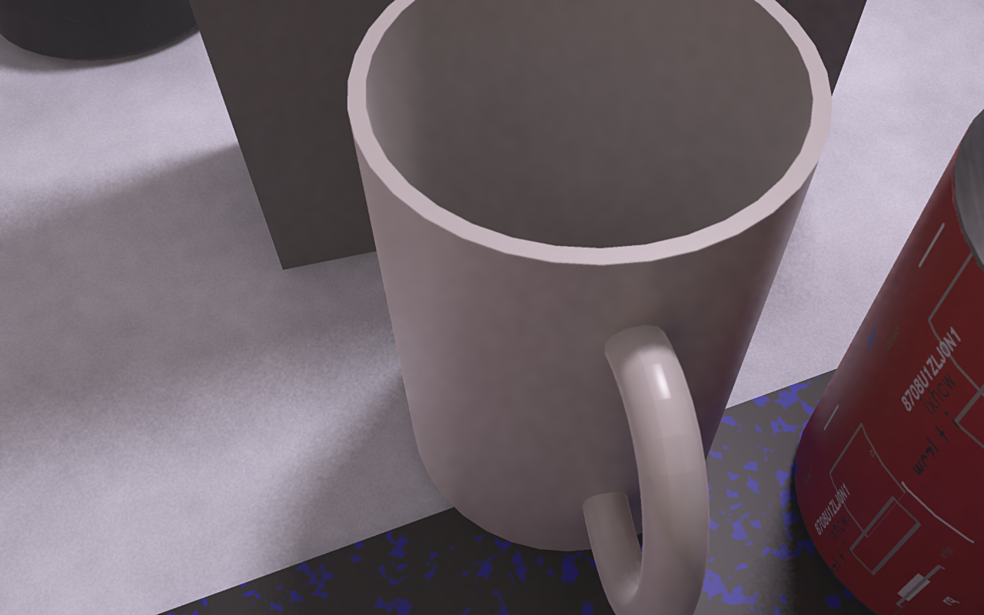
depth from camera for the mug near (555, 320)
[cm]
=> 13.9
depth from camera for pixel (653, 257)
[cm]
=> 12.8
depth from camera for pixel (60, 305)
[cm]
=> 26.9
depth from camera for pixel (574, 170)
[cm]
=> 22.0
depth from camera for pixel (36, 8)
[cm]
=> 31.2
